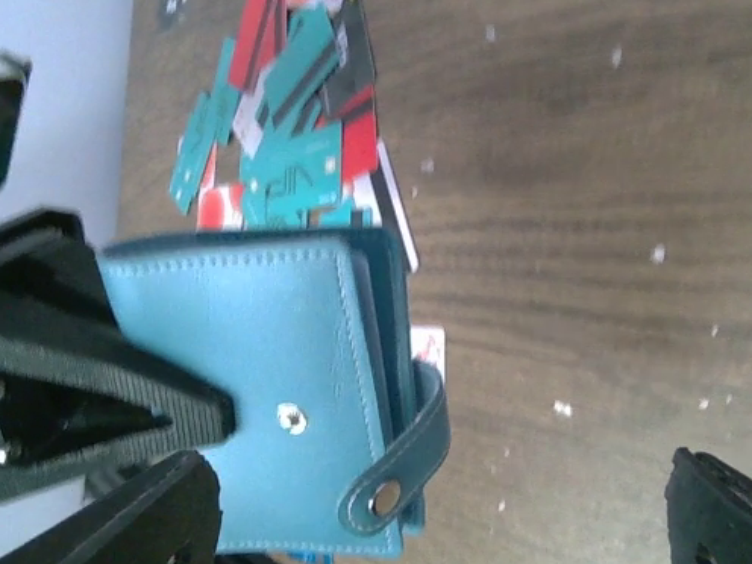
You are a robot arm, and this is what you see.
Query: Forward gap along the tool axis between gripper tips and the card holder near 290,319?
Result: 60 mm
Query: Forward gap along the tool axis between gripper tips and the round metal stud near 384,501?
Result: 37 mm
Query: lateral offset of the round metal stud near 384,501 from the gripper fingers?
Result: 14 mm left
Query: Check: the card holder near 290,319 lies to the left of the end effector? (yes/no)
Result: yes
